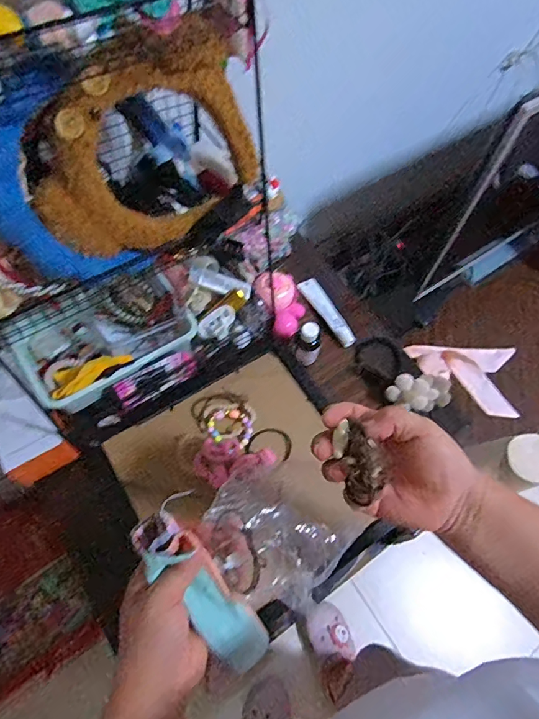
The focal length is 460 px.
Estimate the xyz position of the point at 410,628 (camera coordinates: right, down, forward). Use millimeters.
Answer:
(331, 630, 1068)

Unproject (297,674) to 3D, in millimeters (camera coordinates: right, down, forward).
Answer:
(60, 685, 992)

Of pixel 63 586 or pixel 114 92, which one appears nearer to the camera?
pixel 114 92

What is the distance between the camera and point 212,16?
1.093 feet

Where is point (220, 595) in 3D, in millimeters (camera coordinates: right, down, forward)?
(-39, 185, 358)

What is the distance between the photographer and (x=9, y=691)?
2.199 feet

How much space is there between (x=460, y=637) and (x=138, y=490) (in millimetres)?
949

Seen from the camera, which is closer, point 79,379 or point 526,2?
point 79,379

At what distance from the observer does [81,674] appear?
77.9cm

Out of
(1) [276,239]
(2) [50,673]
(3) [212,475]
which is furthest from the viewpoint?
(2) [50,673]

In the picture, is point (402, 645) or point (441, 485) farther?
point (402, 645)

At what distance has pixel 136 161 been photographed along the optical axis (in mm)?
428

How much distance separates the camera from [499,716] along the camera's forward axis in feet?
0.702

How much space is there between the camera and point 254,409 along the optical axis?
561 mm

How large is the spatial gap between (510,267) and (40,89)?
995 mm

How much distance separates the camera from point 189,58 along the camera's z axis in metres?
0.344

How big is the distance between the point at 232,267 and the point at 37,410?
0.287 m

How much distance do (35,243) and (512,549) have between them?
1.398 ft

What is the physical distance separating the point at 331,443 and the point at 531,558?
0.166 meters

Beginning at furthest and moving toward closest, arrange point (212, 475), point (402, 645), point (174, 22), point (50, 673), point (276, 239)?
point (402, 645)
point (50, 673)
point (276, 239)
point (212, 475)
point (174, 22)

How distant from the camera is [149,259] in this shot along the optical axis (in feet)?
1.427

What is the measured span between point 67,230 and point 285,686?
1.019 m

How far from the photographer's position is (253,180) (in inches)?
16.94
